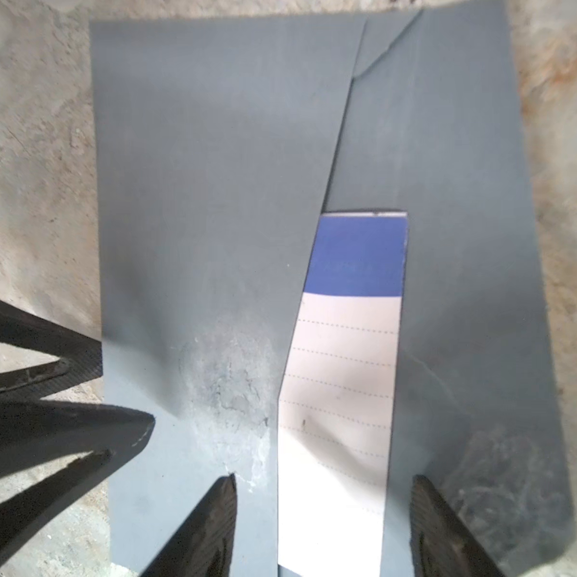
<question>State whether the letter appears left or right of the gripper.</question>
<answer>right</answer>
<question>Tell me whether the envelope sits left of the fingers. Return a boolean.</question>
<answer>true</answer>
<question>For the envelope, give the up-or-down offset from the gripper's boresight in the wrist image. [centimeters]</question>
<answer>up: 6.9 cm</answer>
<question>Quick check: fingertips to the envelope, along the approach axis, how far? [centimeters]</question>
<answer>5.5 cm</answer>
